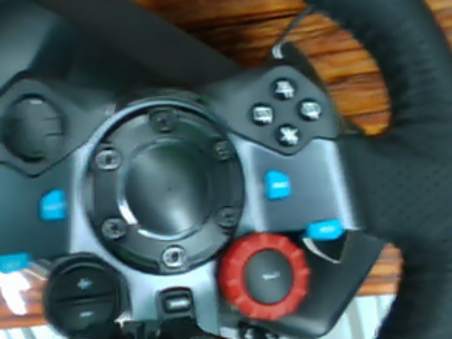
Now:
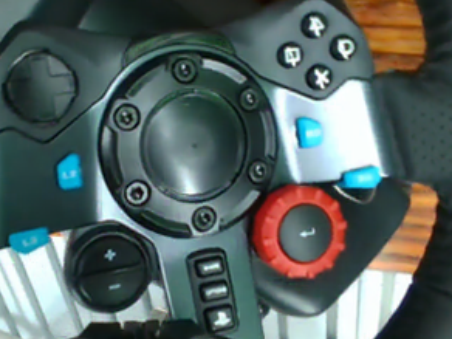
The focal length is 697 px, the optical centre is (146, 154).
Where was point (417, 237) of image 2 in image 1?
hidden
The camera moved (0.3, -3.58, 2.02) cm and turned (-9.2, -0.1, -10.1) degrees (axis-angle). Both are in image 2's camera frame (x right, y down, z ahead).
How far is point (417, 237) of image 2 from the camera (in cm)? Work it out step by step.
Match in image 1: hidden, so can't triangulate
Depth by eye ≈ 49.1 cm
